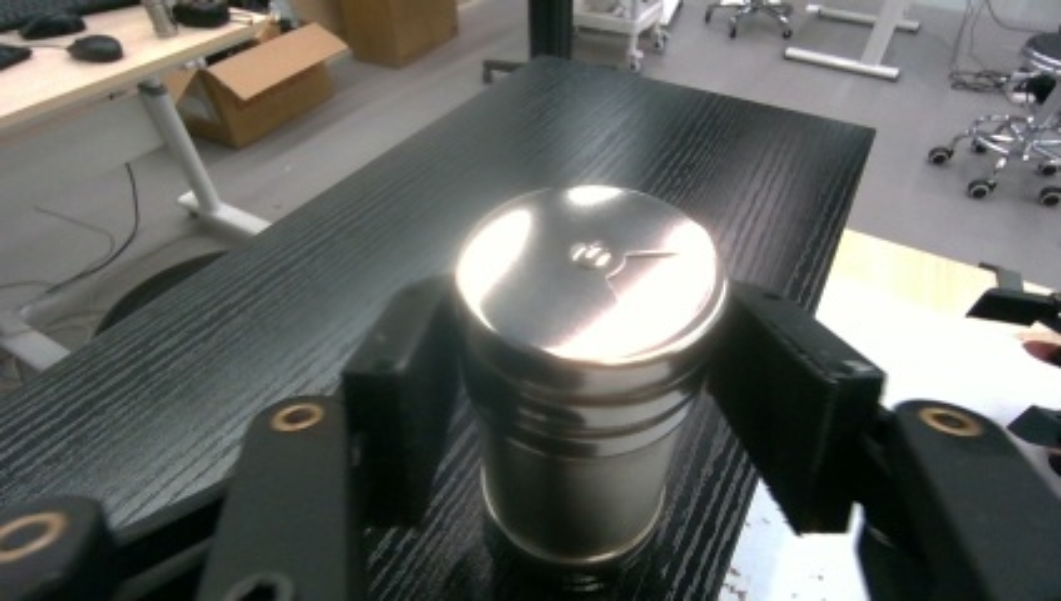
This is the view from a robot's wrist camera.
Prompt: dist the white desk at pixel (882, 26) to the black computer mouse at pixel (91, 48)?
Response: 108.0 in

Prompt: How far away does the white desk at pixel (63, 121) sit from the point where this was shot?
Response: 50.3 in

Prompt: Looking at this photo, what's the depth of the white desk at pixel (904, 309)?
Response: 18.9 in

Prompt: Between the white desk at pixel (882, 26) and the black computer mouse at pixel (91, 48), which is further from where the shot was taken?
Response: the white desk

